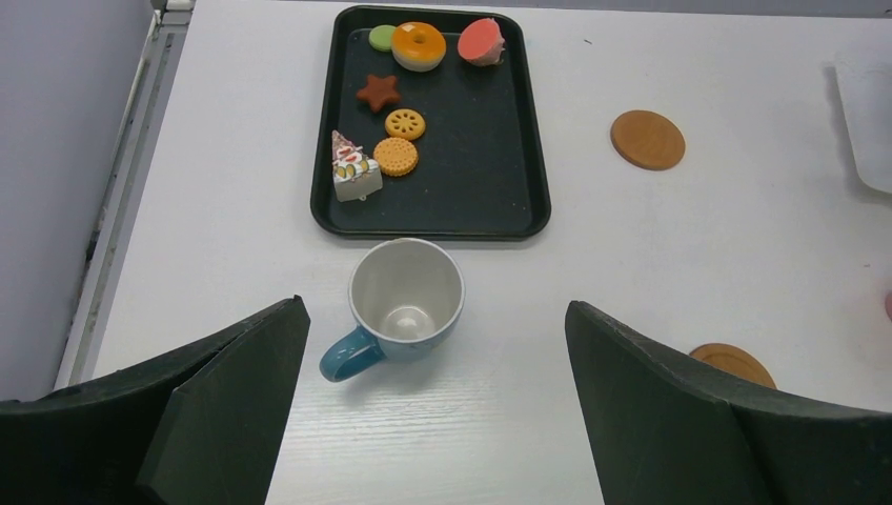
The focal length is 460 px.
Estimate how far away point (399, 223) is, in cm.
46.5
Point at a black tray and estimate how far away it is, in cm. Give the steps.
Location: (505, 158)
Opposite edges: (321, 121), (537, 126)
Span in pixels = √((537 − 321)² + (126 − 121)²) = 216 px
Actual span ≈ 24.2 cm
Depth = focal length × actual span / span in pixels = 460 × 24.2 / 216 = 51.5 cm
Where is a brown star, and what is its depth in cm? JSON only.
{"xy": [377, 92], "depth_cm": 52.7}
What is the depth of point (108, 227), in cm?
46.5
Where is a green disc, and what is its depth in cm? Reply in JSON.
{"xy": [382, 37], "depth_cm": 57.8}
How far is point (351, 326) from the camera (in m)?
0.41
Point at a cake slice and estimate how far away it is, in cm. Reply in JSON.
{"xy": [355, 170], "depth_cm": 44.5}
